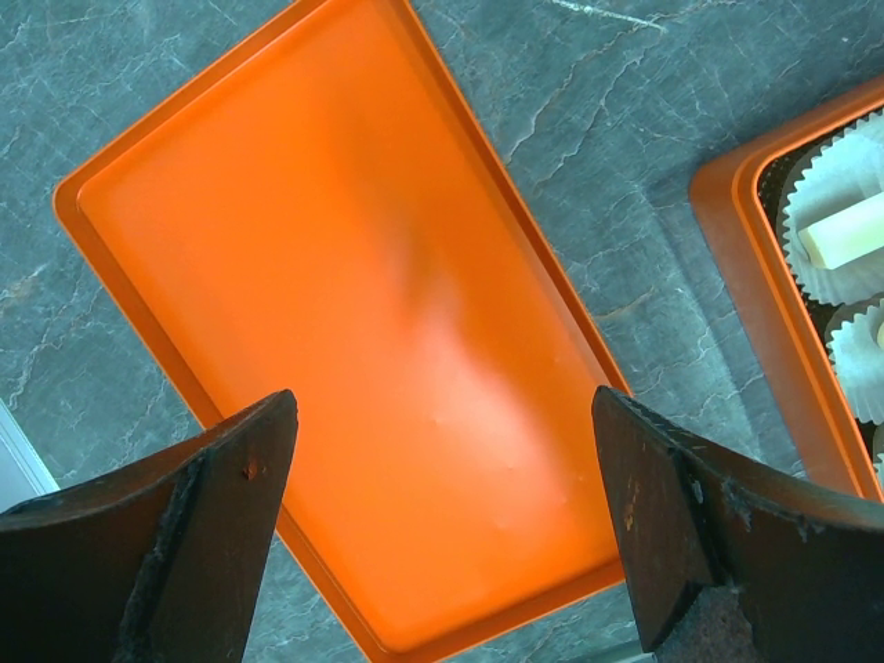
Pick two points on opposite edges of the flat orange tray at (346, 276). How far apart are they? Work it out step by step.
Actual span ≈ 33.4 cm
Edges: (205, 69), (575, 601)
Span in pixels = √((575 - 205)² + (601 - 69)²) = 648 px
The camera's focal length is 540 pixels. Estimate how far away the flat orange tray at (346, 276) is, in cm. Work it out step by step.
Depth = focal length · actual span / span in pixels = 540 · 33.4 / 648 = 27.8 cm
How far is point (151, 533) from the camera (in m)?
0.08
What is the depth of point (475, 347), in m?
0.28
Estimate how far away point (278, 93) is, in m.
0.26
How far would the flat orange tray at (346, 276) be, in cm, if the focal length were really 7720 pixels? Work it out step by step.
Depth = focal length · actual span / span in pixels = 7720 · 33.4 / 648 = 397.9 cm
